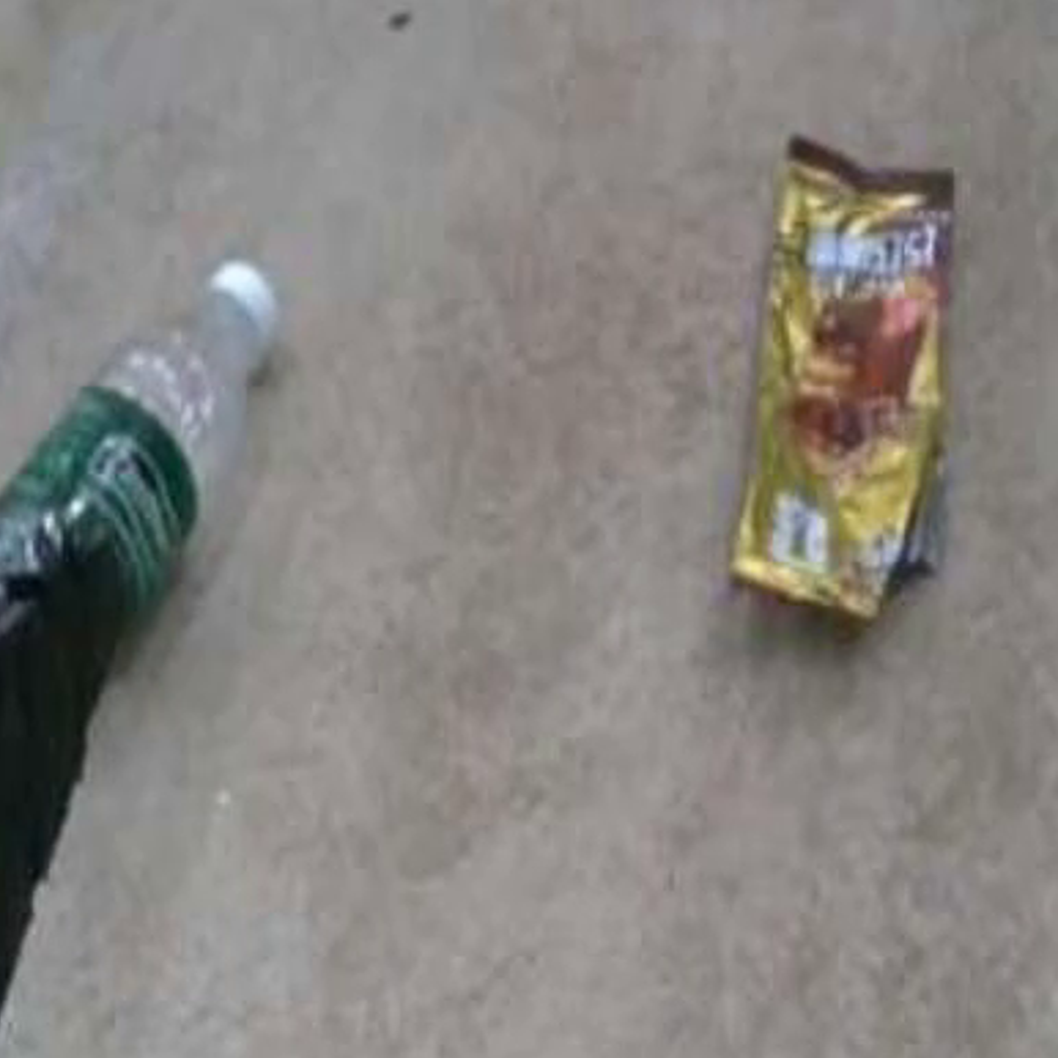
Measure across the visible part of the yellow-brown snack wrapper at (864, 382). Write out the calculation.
Real size: about 7.0 cm
Endpoints: (758, 370), (940, 392)
Size in pixels = sqrt((940 - 758)^2 + (392 - 370)^2) = 183 px
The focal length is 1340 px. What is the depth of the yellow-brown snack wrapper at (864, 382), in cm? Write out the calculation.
Distance = focal length * real size / size in pixels = 1340 * 7.0 / 183 = 51.3 cm
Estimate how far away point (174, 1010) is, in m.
0.422
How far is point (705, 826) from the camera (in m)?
0.432
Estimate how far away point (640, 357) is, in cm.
56.0
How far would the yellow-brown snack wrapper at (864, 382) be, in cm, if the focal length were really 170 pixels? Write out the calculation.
Distance = focal length * real size / size in pixels = 170 * 7.0 / 183 = 6.5 cm
